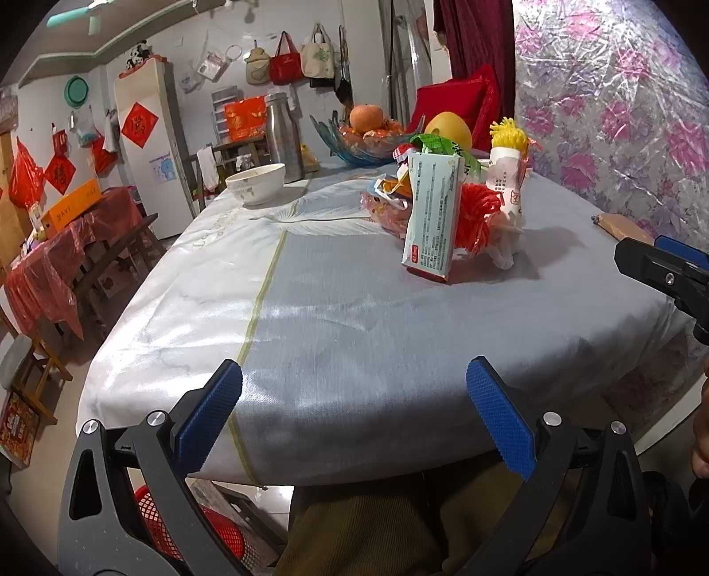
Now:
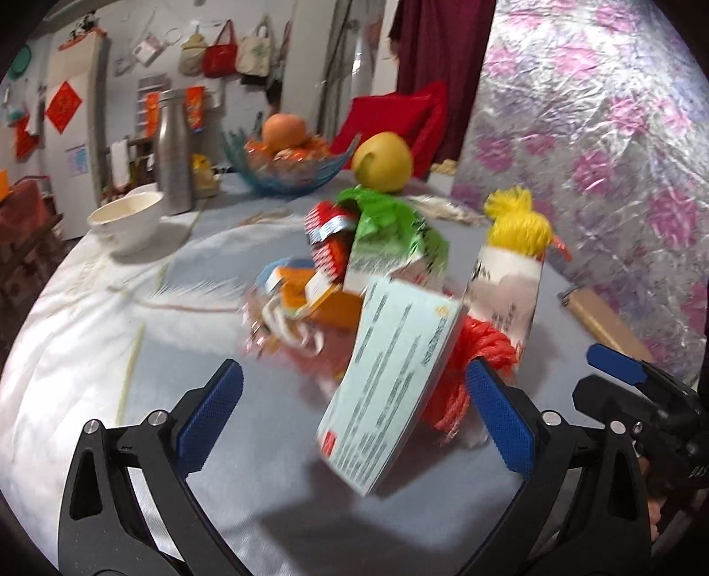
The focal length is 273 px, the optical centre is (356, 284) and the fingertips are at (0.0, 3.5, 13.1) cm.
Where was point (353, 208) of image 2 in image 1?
[419, 144]
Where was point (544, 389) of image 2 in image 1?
[564, 259]
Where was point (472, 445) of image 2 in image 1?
[503, 265]
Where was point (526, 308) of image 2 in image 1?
[512, 172]
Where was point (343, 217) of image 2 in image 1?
[413, 148]
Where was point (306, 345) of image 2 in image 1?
[399, 205]
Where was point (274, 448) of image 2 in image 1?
[379, 269]
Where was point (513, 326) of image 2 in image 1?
[507, 182]
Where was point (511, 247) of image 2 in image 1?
[502, 146]
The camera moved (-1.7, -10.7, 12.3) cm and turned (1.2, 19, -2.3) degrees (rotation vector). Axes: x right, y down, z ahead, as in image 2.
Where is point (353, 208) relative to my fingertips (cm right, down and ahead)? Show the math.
In image 1: (419, 144)
Lens distortion: too large to triangulate
Estimated depth ~ 17.5 cm
Right of the camera = (x - centre x) * depth / focal length = (353 - 356) * 17.5 / 273 = -0.2 cm
Down from the camera = (y - centre y) * depth / focal length = (208 - 284) * 17.5 / 273 = -4.9 cm
Offset = (right, down, depth) - fingertips = (-0.2, -4.9, 17.5) - (0.0, 3.5, 13.1) = (-0.2, -8.4, 4.4) cm
Would closing now pinch that exact spot? no
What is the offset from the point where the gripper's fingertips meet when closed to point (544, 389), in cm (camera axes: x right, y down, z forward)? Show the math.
In image 1: (564, 259)
Lens distortion: too large to triangulate
Estimated depth ~ 18.6 cm
Right of the camera ~ 16.7 cm
Down from the camera ~ 9.3 cm
Offset = (right, down, depth) - fingertips = (16.7, 9.3, 18.6) - (0.0, 3.5, 13.1) = (16.7, 5.8, 5.5) cm
Would closing now pinch that exact spot? no
